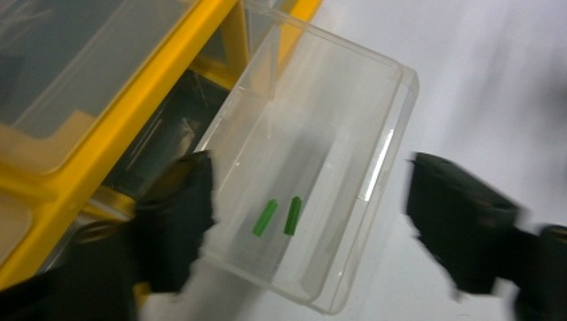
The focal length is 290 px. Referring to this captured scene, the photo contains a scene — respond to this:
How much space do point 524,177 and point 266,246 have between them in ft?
0.719

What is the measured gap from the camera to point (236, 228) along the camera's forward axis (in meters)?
0.211

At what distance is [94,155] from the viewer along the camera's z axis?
0.330 feet

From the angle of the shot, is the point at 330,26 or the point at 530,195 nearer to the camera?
the point at 530,195

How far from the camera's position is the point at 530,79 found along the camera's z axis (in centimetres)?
27.1

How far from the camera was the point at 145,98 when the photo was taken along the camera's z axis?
111 millimetres

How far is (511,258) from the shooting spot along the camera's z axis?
2.64 inches

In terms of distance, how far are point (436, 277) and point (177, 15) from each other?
229 mm

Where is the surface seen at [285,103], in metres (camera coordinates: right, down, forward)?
(0.002, -0.049, 0.248)

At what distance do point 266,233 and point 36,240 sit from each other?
0.458ft

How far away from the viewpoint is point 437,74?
0.876 ft

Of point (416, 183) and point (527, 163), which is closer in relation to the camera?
point (416, 183)

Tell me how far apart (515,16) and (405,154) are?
206mm

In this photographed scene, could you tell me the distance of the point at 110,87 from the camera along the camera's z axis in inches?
3.99

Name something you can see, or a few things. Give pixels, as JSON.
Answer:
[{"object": "pulled-out clear drawer", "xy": [314, 174]}]

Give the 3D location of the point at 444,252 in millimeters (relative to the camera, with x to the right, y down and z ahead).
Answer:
(44, 25, 79)

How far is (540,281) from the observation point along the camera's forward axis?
57 millimetres
